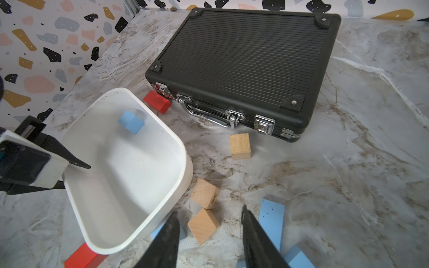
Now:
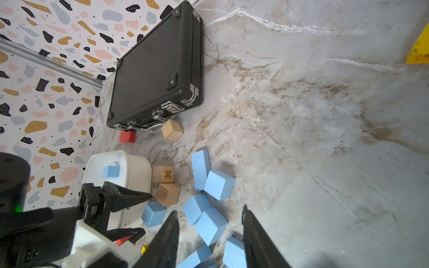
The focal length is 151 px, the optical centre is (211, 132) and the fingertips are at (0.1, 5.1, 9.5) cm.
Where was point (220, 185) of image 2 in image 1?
out of view
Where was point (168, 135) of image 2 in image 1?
[239, 152]
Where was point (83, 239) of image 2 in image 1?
out of view
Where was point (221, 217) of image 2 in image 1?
out of view
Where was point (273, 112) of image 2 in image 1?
[401, 226]
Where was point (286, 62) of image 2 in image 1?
out of view
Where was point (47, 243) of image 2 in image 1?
out of view
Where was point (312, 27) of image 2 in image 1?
out of view
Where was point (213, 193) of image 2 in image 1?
out of view
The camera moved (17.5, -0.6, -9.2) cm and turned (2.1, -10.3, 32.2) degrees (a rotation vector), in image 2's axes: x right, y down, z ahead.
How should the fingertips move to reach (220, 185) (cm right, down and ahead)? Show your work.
Match in image 1: out of view, so can't triangulate
Depth ≈ 21.2 cm
Right of the camera ≈ 1.3 cm
Down from the camera ≈ 6.9 cm
Offset = (right, down, depth) - fingertips = (1.3, 6.9, 21.2) - (0.1, 5.1, 9.5) = (1.2, 1.8, 11.7) cm
Between the fingers? no
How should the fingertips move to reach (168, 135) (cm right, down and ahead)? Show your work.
Match in image 1: (239, 152)
Lens distortion: small
Without the rotation = (239, 152) rotated by (-2.1, 10.3, -32.2) degrees = (276, 132)
Shift in x = 276 - 168 = 108 px
Pixels from centre = 276 - 211 = 65 px
Depth = (focal length × move right - pixels from centre × move ahead) / shift = (151 × 17.5 - 65 × (-9.2)) / 108 = (2642.5 - (-598)) / 108 = 3240.5 / 108 = 30.0 cm
Right of the camera ≈ -8.5 cm
Down from the camera ≈ 0.4 cm
Offset = (right, down, depth) - fingertips = (-8.5, 0.4, 30.0) - (0.1, 5.1, 9.5) = (-8.6, -4.7, 20.5) cm
Between the fingers? no
